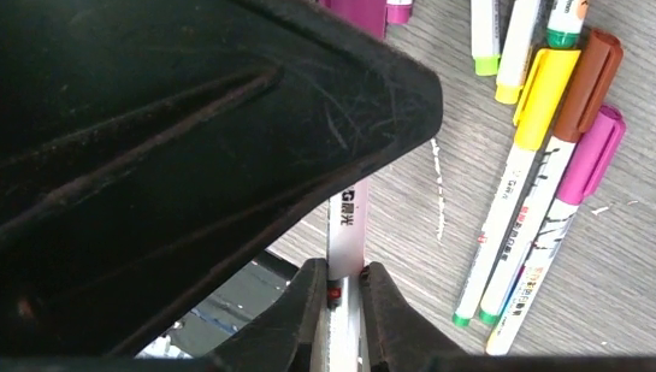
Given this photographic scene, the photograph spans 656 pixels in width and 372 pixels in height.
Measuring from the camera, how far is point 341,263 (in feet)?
0.442

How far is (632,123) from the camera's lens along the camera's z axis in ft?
0.654

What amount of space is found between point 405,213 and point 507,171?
5.6 centimetres

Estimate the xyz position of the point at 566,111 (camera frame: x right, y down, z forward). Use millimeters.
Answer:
(92, -29, 197)

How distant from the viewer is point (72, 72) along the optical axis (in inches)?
2.50

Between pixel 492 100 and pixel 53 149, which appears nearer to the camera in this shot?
pixel 53 149

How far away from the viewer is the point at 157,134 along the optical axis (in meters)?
0.072

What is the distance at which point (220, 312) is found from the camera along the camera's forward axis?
1.073 ft

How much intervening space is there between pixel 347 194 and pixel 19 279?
72 mm

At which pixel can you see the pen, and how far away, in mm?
[344,228], 130 mm

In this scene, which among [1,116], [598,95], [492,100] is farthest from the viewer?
[492,100]

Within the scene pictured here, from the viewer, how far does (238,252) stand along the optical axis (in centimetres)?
8.3

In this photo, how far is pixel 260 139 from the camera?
7.9 cm

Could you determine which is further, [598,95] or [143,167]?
[598,95]

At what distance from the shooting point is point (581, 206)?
0.722ft

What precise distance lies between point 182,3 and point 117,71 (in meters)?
0.012

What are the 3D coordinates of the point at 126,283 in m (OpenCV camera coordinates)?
(-0.030, 0.015, 0.078)

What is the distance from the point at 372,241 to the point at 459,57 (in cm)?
10.2
